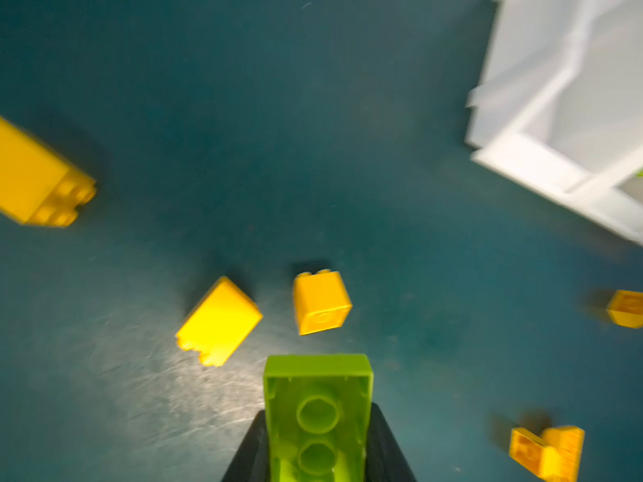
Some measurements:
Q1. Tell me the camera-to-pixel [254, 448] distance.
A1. Approximately 0.071 m

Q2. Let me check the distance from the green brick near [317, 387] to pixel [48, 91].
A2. Approximately 0.207 m

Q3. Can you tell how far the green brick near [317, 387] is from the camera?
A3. Approximately 0.074 m

